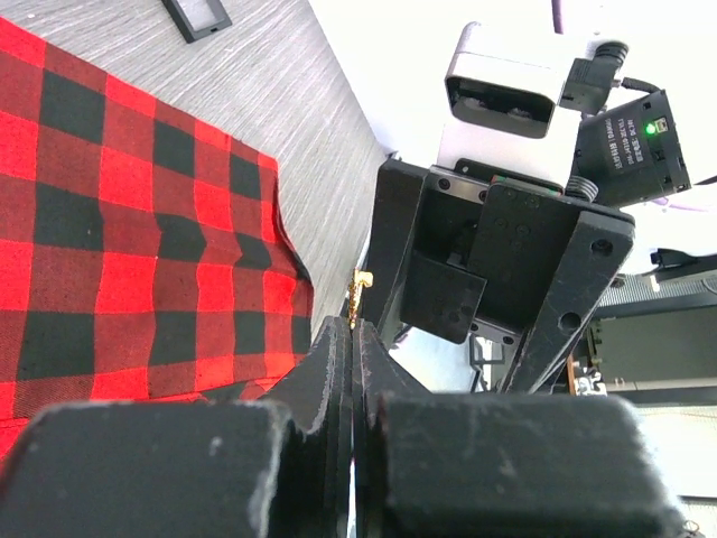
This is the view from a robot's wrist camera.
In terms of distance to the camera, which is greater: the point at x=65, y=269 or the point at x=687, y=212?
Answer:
The point at x=687, y=212.
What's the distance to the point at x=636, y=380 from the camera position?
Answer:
161.5 in.
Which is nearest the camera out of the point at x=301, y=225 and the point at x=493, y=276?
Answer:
The point at x=493, y=276.
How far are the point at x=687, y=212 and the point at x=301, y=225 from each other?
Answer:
14.3 in.
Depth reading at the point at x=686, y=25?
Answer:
20.0 in.
